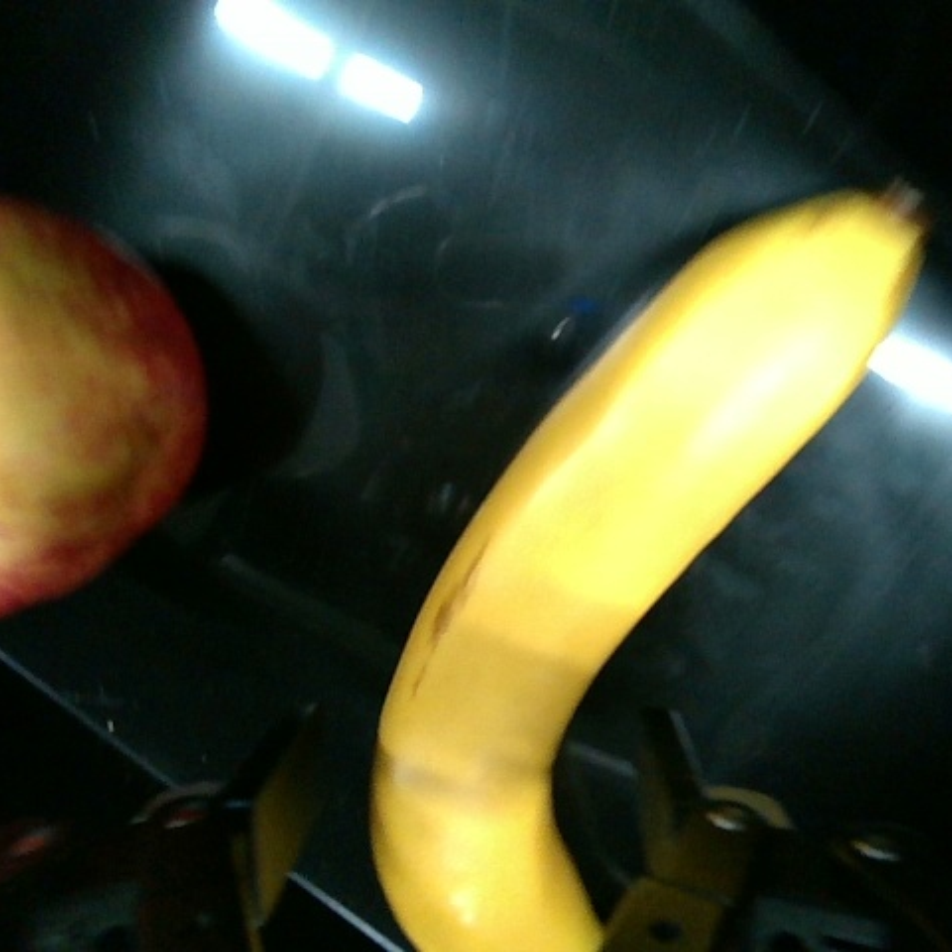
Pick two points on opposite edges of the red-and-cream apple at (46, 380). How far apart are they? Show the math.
True span ≈ 6.6 cm
Edge pixels: (46, 213), (46, 597)
Span in pixels = 597 − 213 = 384 px
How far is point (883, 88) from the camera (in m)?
0.138
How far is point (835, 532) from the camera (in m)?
0.161
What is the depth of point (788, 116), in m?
0.140
